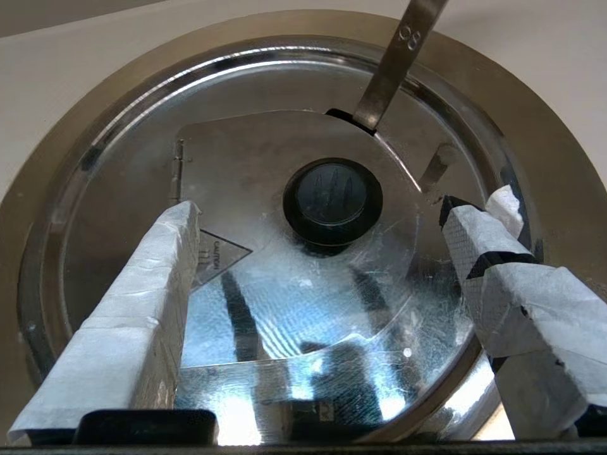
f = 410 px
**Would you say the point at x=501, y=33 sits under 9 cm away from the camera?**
no

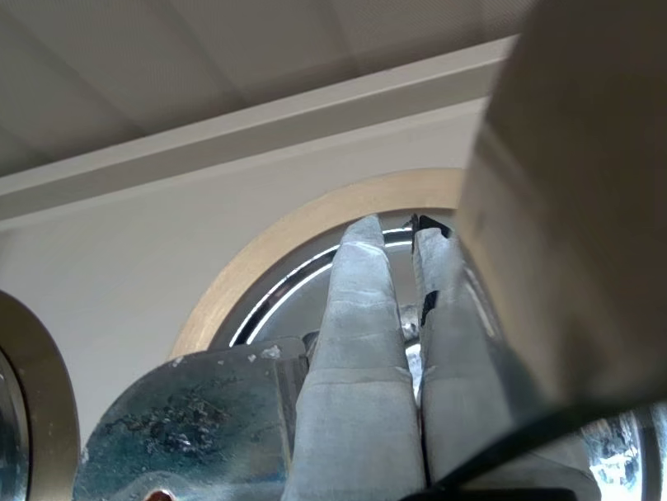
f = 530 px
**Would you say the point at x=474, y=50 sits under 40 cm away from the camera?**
yes

